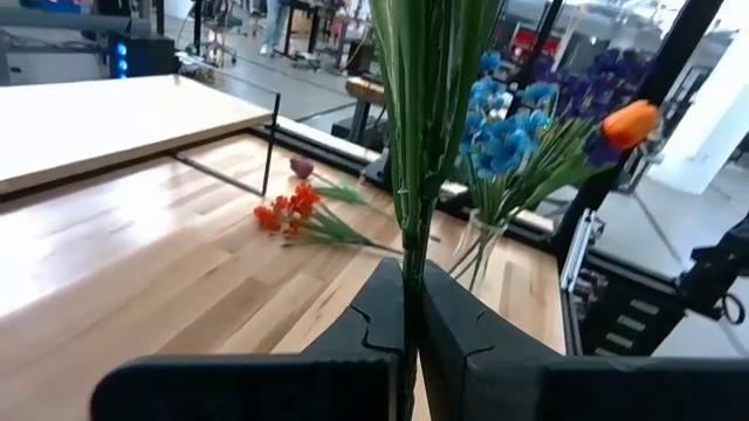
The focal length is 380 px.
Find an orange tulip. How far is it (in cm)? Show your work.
Pixel: (627, 124)
Edges: (623, 107), (640, 142)
Span in pixels = sqrt((640 - 623)^2 + (142 - 107)^2) = 39 px
Actual span ≈ 3.6 cm
Depth = focal length * actual span / span in pixels = 380 * 3.6 / 39 = 35.1 cm
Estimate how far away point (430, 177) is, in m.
0.092
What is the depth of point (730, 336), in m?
2.324
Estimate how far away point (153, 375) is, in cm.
3.4
